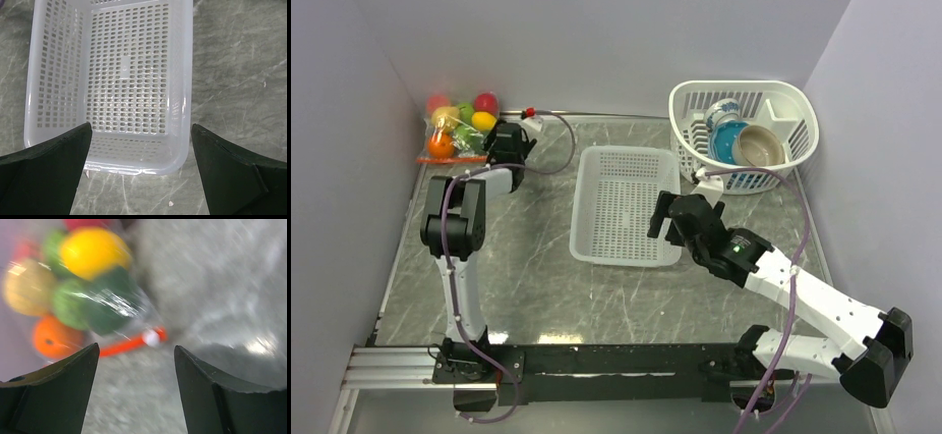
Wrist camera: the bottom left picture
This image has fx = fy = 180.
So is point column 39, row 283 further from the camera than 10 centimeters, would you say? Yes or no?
yes
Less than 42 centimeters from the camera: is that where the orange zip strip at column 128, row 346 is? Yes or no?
yes
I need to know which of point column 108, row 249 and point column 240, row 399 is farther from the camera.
Point column 108, row 249, by depth.
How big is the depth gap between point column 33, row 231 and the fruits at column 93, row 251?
By about 8.2 centimeters.
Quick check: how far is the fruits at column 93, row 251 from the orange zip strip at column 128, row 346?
Roughly 11.8 centimeters in a straight line.
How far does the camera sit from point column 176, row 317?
20.0 centimeters.
